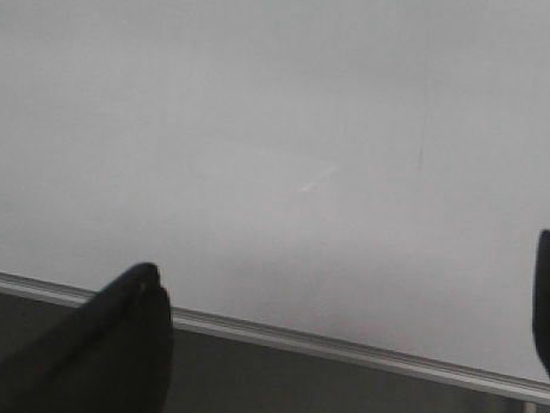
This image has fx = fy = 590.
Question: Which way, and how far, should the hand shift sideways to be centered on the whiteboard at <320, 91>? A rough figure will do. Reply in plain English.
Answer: Seen from the wrist camera, the whiteboard at <320, 91> is offset from the fingertips by 18 mm to the left.

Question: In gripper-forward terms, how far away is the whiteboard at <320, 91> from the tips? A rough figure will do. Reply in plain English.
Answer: To be level with the whiteboard at <320, 91>, the gripper must still advance 206 mm.

